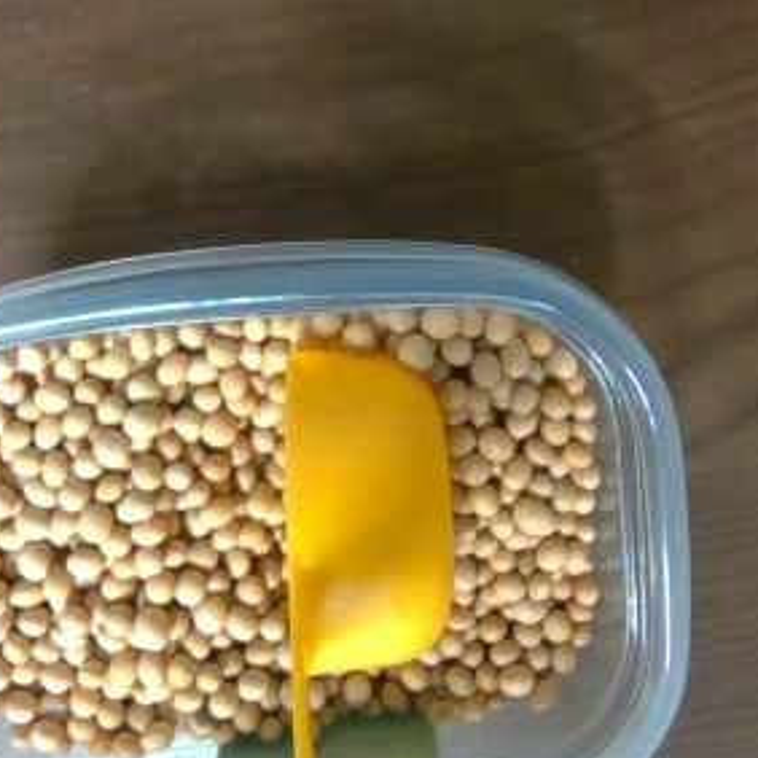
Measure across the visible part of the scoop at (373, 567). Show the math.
True span ≈ 3.1 cm
Edges: (291, 570), (449, 565)
Apparent span = √((449 − 291)² + (570 − 565)²) = 158 px
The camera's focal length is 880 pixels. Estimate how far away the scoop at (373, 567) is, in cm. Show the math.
Depth = focal length × true span / apparent span = 880 × 3.1 / 158 = 17.3 cm
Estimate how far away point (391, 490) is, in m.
0.166
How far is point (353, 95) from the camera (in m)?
0.224
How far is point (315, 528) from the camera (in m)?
0.163
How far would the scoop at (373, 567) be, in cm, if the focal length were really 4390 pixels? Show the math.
Depth = focal length × true span / apparent span = 4390 × 3.1 / 158 = 86.1 cm
